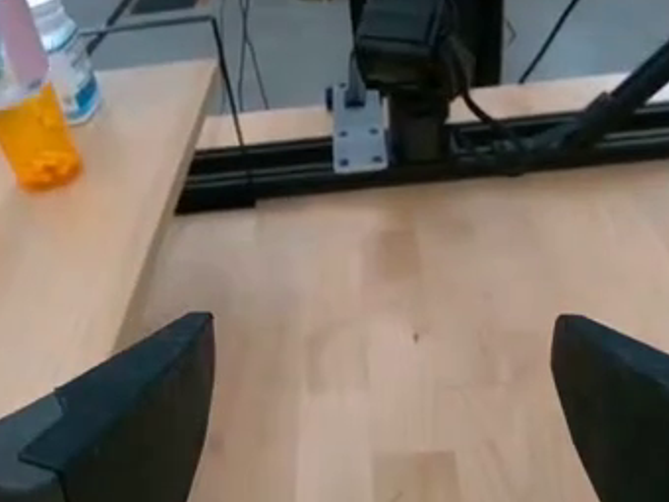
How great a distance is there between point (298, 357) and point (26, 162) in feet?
0.708

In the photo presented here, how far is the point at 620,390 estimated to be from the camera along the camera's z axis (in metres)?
0.086

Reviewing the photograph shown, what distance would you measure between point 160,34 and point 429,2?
3.148 meters

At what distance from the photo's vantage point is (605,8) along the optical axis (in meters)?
3.044

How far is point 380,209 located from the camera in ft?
1.875

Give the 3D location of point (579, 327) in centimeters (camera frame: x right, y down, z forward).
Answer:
(3.8, 1.2, 9.8)

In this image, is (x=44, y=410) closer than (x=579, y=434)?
Yes

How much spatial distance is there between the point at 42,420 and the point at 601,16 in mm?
3357

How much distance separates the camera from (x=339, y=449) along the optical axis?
15.29 inches

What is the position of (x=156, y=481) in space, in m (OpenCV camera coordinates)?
(-0.023, 0.029, 0.081)

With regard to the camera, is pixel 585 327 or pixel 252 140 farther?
pixel 252 140

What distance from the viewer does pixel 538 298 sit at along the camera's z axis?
468mm

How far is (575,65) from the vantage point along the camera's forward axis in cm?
261.1

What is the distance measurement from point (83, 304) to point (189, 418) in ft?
0.734

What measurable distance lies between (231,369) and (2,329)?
0.608 ft

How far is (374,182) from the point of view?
0.595m

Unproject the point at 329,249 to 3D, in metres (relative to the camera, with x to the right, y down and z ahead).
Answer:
(-0.004, -0.002, 0.537)

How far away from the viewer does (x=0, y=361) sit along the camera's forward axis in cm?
27.1

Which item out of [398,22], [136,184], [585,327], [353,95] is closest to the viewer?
[585,327]

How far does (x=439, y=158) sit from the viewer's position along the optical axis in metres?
0.594

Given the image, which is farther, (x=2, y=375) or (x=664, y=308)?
(x=664, y=308)

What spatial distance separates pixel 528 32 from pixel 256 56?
126.7 cm

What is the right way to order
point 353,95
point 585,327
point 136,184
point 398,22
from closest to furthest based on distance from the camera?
point 585,327, point 136,184, point 398,22, point 353,95
